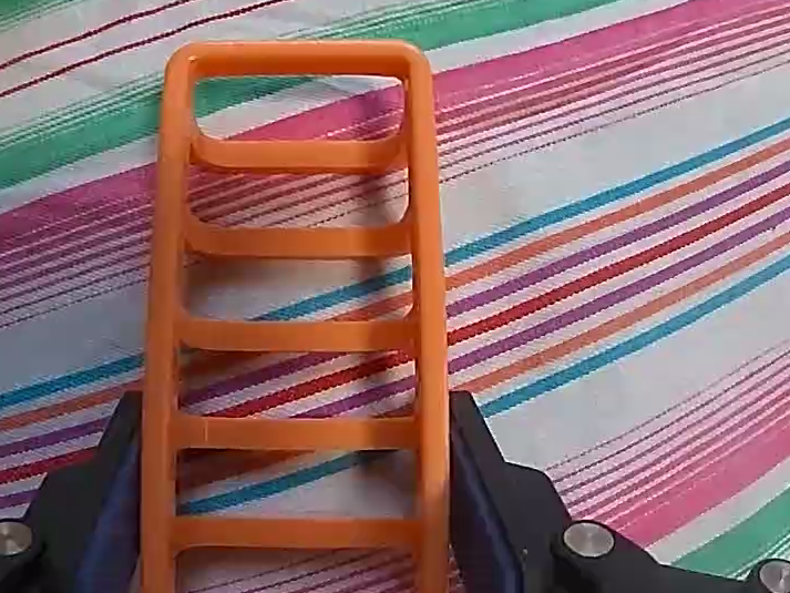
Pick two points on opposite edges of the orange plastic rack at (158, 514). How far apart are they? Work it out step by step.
Actual size ≈ 4.8 cm
Edge pixels: (143, 430), (447, 432)
Size in pixels = √((447 − 143)² + (432 − 430)²) = 304 px
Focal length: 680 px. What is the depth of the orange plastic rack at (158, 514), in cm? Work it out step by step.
Depth = focal length × actual size / size in pixels = 680 × 4.8 / 304 = 10.7 cm
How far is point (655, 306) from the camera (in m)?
0.133
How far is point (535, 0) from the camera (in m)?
0.155
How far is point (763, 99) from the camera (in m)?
0.145
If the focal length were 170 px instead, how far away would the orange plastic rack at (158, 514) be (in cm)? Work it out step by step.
Depth = focal length × actual size / size in pixels = 170 × 4.8 / 304 = 2.7 cm
